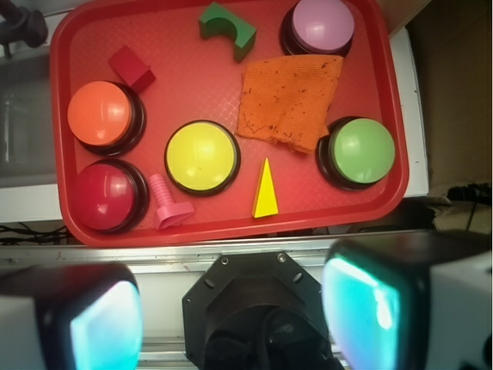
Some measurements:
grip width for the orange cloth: 3.8 inches.
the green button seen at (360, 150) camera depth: 10.6 inches.
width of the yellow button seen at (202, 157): 3.2 inches.
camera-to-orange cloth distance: 10.8 inches.
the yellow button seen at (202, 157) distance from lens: 10.5 inches.
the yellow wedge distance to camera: 10.9 inches.
